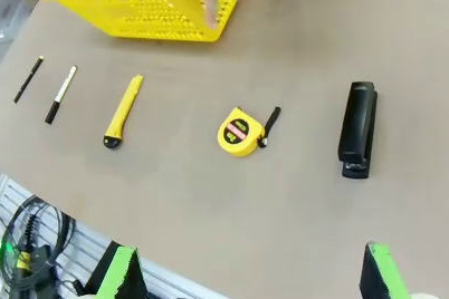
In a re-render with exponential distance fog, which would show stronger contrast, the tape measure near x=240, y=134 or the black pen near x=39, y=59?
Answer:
The tape measure
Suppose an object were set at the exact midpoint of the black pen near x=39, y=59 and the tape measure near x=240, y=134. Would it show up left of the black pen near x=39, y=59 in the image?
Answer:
No
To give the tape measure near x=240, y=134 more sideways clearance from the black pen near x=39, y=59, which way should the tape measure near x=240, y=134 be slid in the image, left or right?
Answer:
Right
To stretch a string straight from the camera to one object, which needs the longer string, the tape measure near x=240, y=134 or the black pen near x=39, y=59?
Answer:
The black pen
